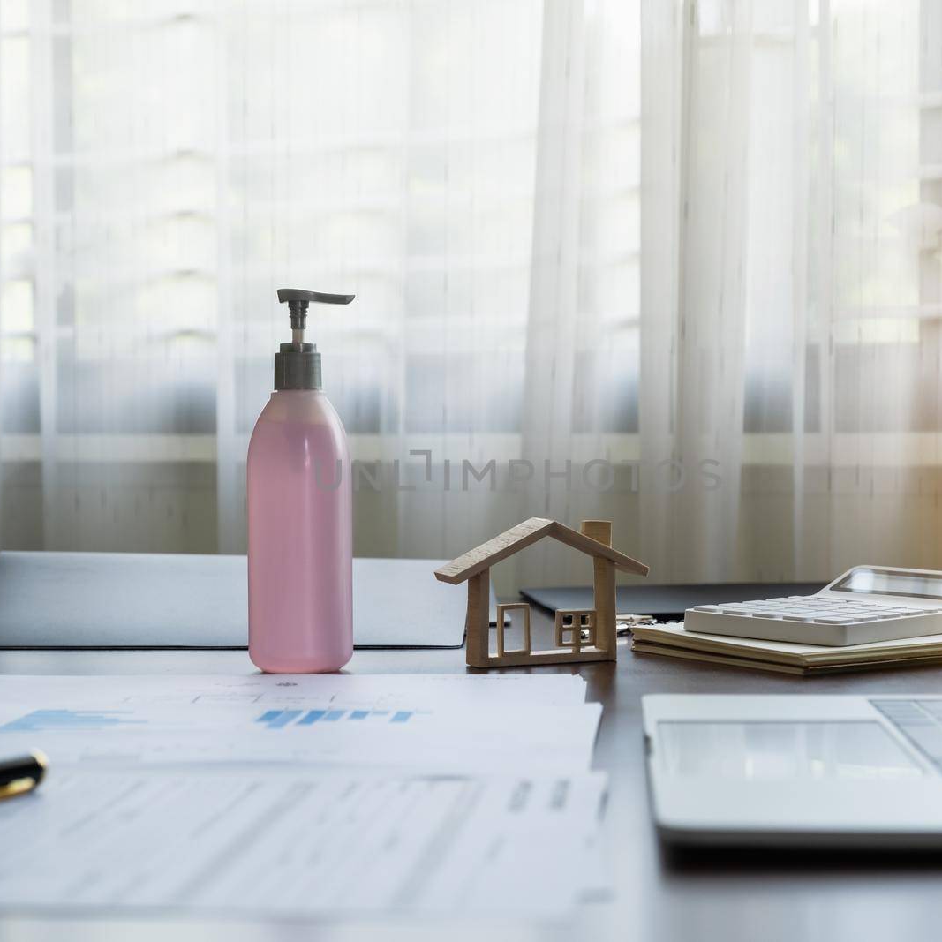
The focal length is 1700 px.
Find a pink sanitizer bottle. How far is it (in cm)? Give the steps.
Location: (299, 515)
Opposite edges: (299, 291), (299, 673)
Size in pixels = 673 - 291 = 382 px
Physical size ~ 17.7 cm
Depth = focal length * physical size / size in pixels = 1700 * 17.7 / 382 = 78.8 cm
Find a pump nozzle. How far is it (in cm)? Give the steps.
Location: (299, 350)
Opposite edges: (292, 388), (309, 291)
Size in pixels = sqrt((309 - 292)**2 + (388 - 291)**2) = 98 px
Physical size ~ 4.6 cm
Depth = focal length * physical size / size in pixels = 1700 * 4.6 / 98 = 79.8 cm
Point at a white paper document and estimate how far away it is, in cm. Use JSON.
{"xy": [215, 702], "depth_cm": 74.0}
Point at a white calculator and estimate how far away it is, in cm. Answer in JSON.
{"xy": [861, 609], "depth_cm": 85.6}
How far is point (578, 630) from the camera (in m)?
0.836
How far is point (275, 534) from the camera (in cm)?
78.6
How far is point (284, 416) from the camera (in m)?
0.791
